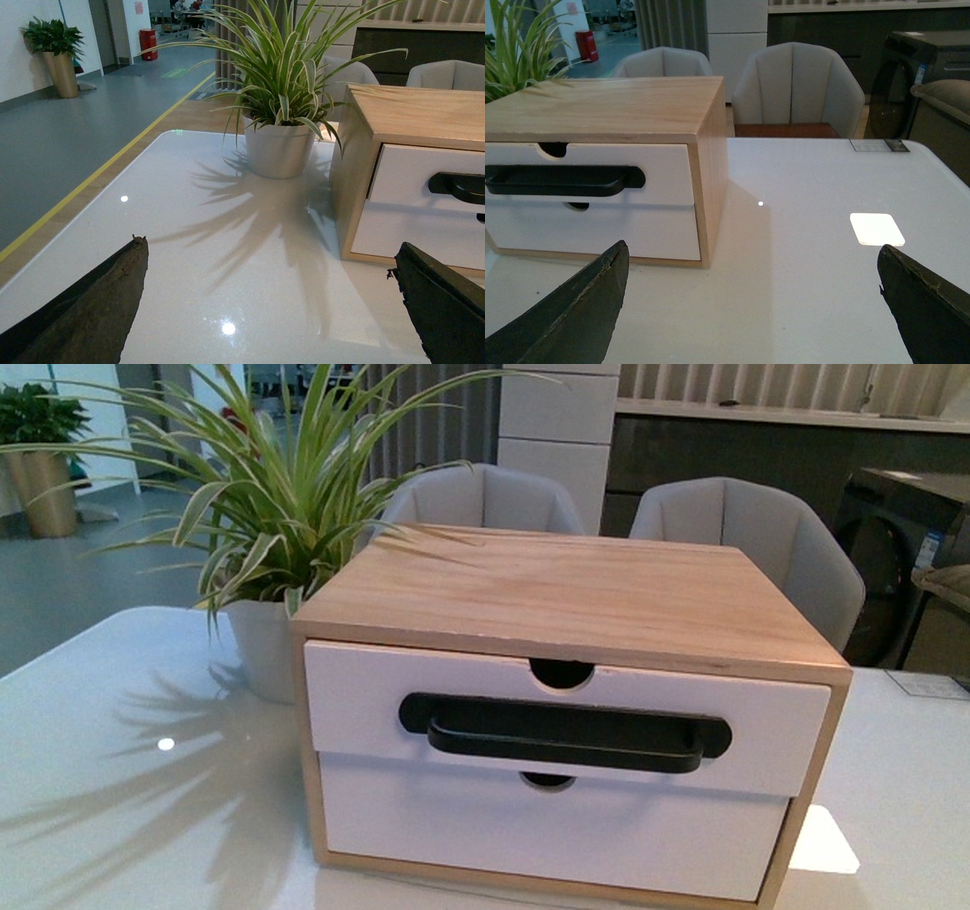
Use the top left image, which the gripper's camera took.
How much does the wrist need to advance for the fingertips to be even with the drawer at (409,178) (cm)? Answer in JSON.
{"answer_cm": 23.9}

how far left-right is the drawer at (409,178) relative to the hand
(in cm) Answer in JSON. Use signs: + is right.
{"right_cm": 19.2}

